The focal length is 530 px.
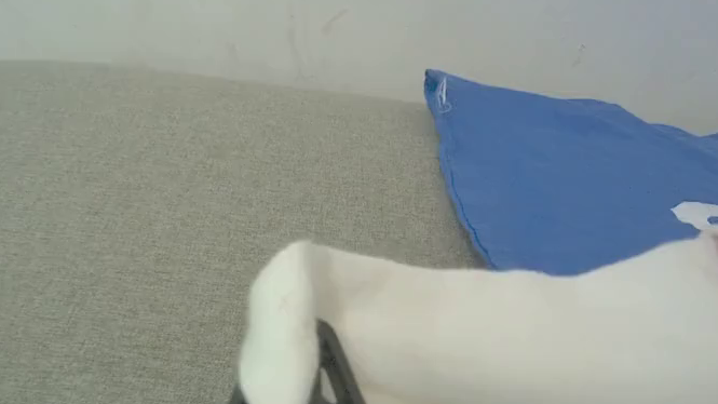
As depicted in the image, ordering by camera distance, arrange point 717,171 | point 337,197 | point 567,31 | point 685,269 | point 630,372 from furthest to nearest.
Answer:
point 567,31
point 717,171
point 337,197
point 685,269
point 630,372

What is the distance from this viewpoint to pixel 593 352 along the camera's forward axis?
12.8 cm

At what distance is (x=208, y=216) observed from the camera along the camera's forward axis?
0.874 feet

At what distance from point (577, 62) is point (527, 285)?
0.436 m

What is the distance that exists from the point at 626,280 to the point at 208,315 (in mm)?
156

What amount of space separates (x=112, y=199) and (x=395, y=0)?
0.321 metres

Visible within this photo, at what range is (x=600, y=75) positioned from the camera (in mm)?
527

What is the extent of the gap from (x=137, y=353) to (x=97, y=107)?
0.209m

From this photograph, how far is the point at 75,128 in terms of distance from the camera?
1.063 ft

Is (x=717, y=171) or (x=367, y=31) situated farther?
(x=367, y=31)

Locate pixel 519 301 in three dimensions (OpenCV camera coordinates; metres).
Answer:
(0.040, 0.025, 0.135)

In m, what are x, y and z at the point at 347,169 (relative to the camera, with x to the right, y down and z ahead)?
(-0.008, -0.018, 0.314)

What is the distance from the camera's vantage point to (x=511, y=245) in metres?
0.265

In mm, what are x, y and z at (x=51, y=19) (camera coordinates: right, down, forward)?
(-297, -176, 508)

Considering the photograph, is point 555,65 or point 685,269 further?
point 555,65

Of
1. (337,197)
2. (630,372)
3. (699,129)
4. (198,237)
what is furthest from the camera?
(699,129)

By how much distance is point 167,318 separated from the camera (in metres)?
0.216

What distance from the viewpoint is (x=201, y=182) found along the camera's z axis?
29.0 cm

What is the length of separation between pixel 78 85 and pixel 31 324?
0.730 ft

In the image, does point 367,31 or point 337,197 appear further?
point 367,31

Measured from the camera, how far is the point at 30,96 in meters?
0.353

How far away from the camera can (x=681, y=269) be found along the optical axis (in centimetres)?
14.8

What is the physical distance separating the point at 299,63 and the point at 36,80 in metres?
0.239
